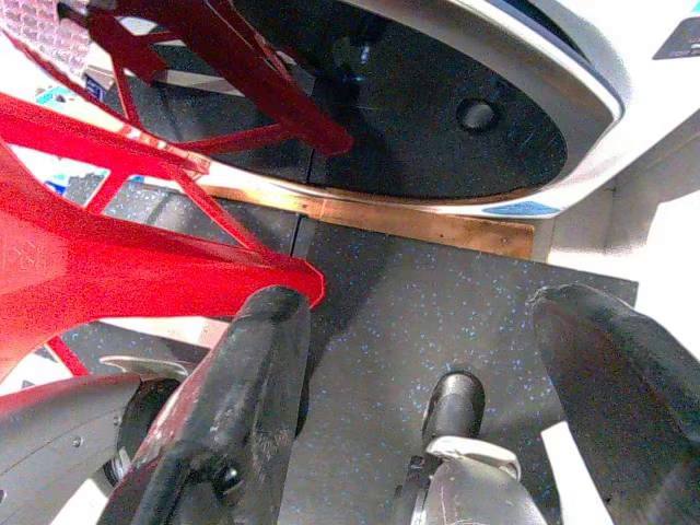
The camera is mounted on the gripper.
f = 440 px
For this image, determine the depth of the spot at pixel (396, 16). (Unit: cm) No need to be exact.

That's 19 cm.

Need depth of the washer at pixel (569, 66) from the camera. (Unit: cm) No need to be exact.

Close to 19 cm.

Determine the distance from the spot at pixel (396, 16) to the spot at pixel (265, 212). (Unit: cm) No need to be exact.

Somewhere around 53 cm.

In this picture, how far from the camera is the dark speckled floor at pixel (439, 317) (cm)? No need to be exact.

62 cm.

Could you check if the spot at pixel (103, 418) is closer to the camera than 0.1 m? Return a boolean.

False

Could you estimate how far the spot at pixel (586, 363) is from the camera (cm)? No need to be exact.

Looks like 8 cm.

